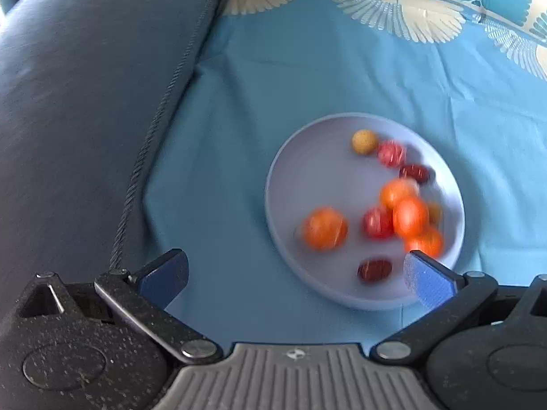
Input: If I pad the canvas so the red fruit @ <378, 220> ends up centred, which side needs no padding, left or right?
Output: left
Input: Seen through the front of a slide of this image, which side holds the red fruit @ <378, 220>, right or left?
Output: right
